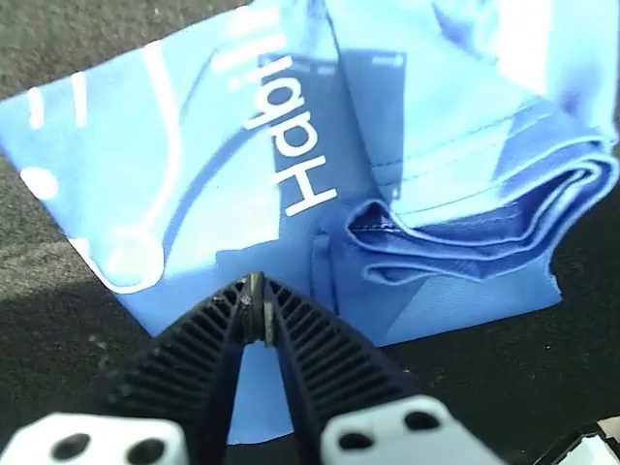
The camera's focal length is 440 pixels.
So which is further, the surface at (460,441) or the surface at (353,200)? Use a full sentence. Checking the surface at (460,441) against the surface at (353,200), the farther from the camera turns out to be the surface at (353,200).
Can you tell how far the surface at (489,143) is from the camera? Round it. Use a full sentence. In camera coordinates, the surface at (489,143) has a depth of 6 inches.
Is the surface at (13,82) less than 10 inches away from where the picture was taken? yes
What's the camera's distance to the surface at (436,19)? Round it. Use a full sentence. The z-distance from the camera to the surface at (436,19) is 6 inches.
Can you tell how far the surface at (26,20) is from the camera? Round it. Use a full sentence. The surface at (26,20) lies at roughly 6 inches from the camera.
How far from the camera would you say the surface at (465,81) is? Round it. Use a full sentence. Relative to the camera, the surface at (465,81) sits at a depth of 6 inches.
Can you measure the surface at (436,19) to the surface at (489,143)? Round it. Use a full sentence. The distance separating the surface at (436,19) and the surface at (489,143) is roughly 2 inches.
